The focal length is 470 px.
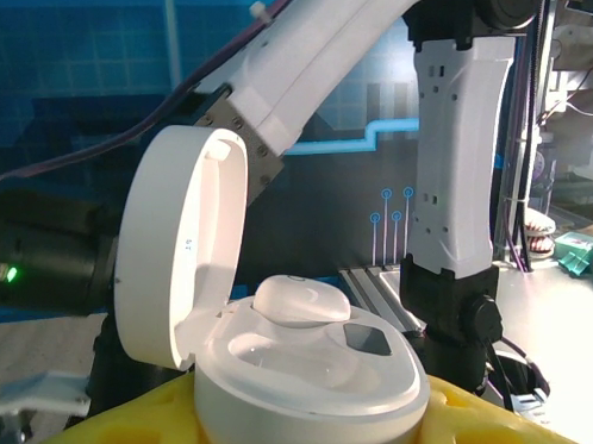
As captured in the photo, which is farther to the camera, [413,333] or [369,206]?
[369,206]

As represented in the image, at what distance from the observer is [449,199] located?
37.6cm

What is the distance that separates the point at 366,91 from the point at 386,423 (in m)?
0.668

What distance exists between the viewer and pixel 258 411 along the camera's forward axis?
6.1 cm

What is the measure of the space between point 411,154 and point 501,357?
34.1 centimetres

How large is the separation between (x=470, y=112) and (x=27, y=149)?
579 mm

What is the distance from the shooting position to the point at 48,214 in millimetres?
235

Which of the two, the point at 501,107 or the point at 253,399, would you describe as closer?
the point at 253,399

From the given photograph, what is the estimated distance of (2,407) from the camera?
0.818ft

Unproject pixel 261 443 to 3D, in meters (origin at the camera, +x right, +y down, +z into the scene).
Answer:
(-0.005, 0.030, 0.062)

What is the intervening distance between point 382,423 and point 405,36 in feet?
2.267

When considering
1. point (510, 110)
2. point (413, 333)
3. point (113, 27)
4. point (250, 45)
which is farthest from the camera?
point (510, 110)

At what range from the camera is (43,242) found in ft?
0.765

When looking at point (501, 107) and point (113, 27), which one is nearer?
point (113, 27)

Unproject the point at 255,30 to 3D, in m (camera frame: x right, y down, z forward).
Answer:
(-0.025, -0.119, 0.292)

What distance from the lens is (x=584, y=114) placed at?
2.746 ft

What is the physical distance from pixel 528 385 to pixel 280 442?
0.503 metres

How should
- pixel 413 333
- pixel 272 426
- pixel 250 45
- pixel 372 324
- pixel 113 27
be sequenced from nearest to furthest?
pixel 272 426 → pixel 372 324 → pixel 250 45 → pixel 413 333 → pixel 113 27

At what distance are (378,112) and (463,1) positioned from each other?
0.376m

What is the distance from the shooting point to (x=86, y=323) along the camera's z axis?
2.077 ft

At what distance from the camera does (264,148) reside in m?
0.272

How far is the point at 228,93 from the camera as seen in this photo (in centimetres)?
25.9

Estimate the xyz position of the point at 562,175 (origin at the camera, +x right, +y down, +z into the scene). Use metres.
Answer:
(0.623, -0.109, 1.072)
